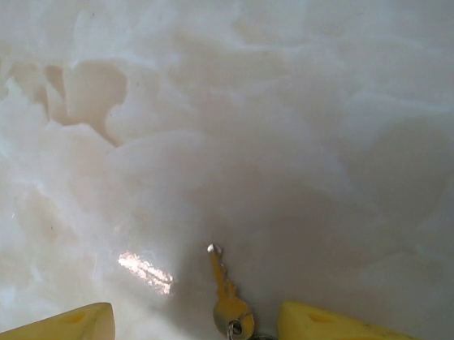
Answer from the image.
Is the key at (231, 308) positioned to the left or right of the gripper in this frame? Right
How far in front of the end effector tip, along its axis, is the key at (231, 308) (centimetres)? Approx. 0.5 cm
